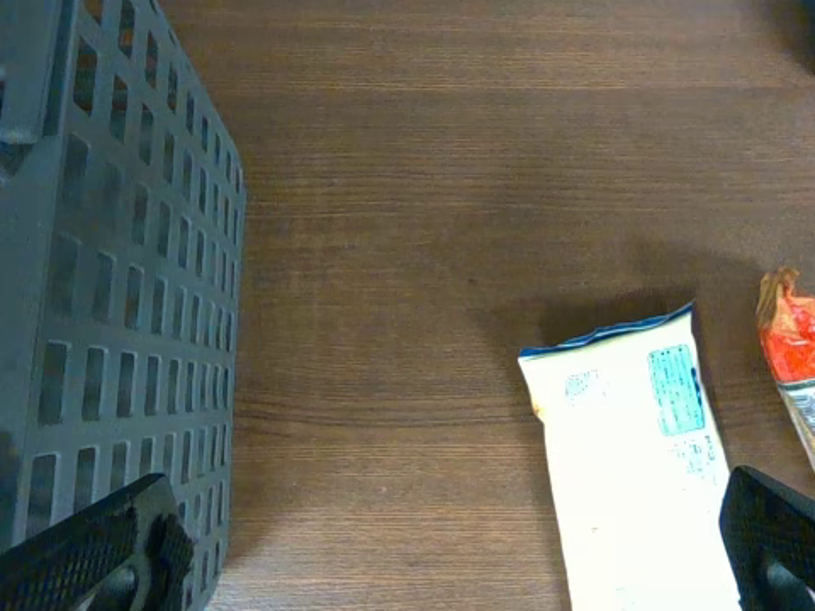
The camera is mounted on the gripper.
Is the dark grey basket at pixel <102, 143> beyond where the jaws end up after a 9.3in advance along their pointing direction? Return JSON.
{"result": false}
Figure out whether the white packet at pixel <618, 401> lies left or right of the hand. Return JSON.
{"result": "right"}
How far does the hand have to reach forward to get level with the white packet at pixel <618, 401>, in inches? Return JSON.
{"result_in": 9.6}
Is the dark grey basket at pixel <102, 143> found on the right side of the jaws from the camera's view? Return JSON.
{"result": false}
